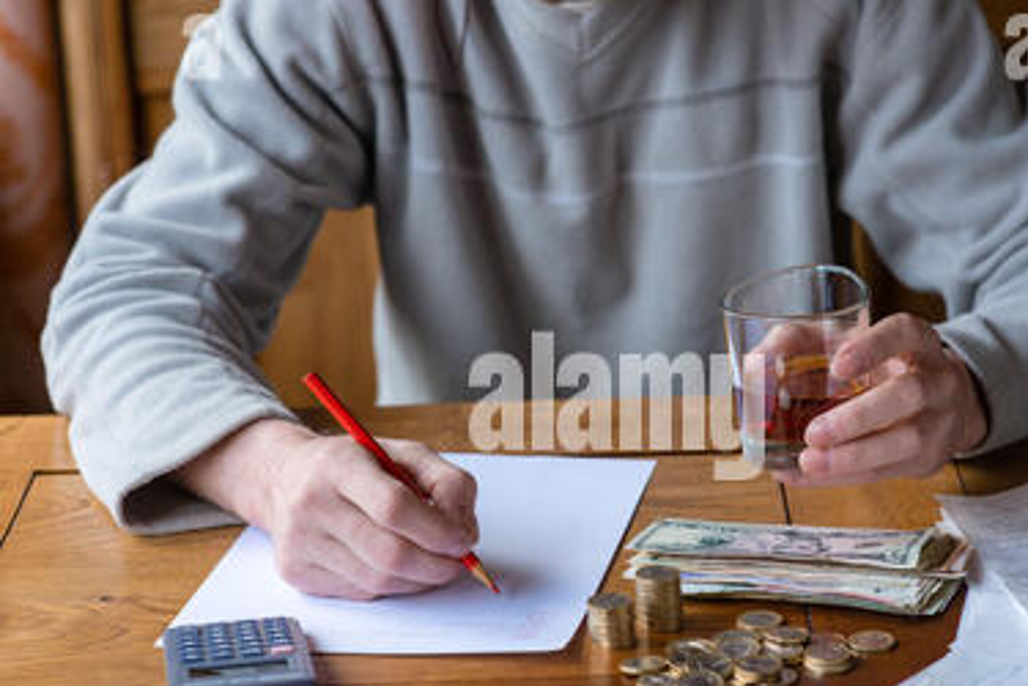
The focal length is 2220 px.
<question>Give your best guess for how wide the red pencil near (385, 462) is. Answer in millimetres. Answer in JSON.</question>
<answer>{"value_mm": 6}</answer>
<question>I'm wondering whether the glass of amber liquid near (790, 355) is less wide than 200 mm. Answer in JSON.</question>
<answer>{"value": true}</answer>
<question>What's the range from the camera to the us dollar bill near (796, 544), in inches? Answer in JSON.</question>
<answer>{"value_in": 42.1}</answer>
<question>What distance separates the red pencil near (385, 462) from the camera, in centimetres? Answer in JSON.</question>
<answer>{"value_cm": 107.4}</answer>
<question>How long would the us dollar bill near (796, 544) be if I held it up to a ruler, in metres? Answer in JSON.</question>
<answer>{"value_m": 0.150}</answer>
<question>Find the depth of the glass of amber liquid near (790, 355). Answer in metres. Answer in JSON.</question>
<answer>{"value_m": 1.057}</answer>
